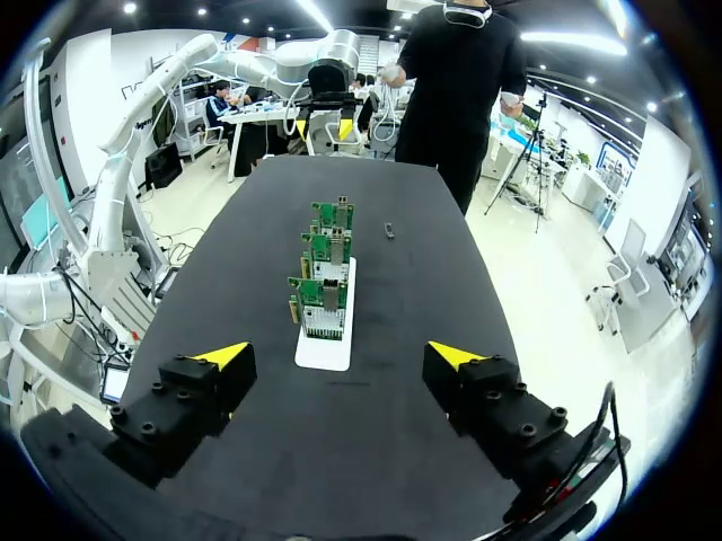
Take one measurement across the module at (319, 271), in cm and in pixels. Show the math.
Physical size ≈ 19.4 cm
Opposite edges: (314, 337), (325, 203)
Size in the image = √((325 - 314)² + (337 - 203)²) = 134 px
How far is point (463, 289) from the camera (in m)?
0.427
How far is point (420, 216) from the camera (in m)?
0.586
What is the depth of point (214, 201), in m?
2.091
